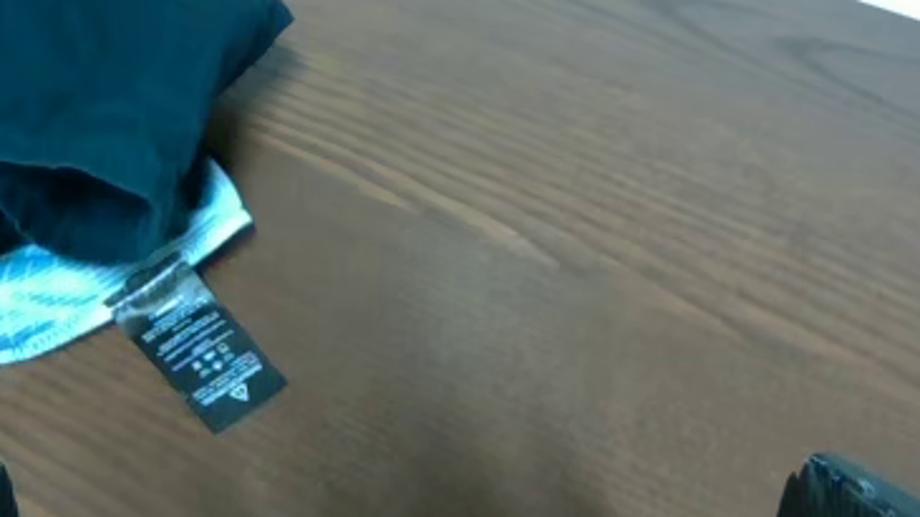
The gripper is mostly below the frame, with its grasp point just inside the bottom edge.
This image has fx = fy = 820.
> Tell me the sideways offset of the tag relative to the end effector. (in centimeters)
left 7.8
> What's the camera's distance to the tag? (in centimeters)
27.6
